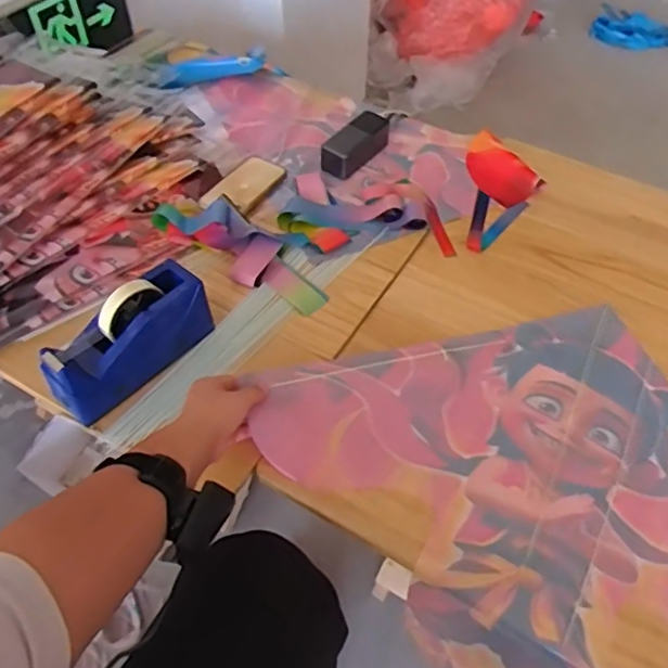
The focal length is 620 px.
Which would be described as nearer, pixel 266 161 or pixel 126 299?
pixel 126 299

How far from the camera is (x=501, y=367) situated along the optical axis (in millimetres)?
794

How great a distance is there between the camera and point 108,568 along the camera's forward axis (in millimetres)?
476

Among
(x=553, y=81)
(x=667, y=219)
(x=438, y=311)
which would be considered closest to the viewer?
(x=438, y=311)

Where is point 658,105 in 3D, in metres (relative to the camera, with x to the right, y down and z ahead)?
(1.076, -0.757, 2.064)

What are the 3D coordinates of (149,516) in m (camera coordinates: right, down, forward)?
(-0.152, 0.150, 0.513)

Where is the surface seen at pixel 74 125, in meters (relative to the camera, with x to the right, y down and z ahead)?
(-0.399, -0.320, 0.956)

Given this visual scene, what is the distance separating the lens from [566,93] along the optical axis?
6.854 feet

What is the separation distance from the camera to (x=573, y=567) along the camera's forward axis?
64.3cm

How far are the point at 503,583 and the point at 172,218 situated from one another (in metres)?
0.66

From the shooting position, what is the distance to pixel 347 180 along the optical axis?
1019 mm

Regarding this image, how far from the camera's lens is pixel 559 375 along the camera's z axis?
0.79 metres

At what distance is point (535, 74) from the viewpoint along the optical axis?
209.5 cm

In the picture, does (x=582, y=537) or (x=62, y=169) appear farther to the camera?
(x=62, y=169)

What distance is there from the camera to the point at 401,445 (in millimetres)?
726

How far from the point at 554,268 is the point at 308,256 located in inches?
14.24

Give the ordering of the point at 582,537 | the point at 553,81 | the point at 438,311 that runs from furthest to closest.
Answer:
1. the point at 553,81
2. the point at 438,311
3. the point at 582,537

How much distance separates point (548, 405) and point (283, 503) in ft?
1.92

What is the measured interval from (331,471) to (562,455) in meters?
0.27

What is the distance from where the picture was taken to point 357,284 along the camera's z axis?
87.8cm

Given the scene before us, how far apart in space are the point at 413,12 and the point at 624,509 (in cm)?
173.3

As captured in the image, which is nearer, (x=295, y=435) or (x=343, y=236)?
(x=295, y=435)

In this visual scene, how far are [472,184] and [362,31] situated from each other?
3.251 feet
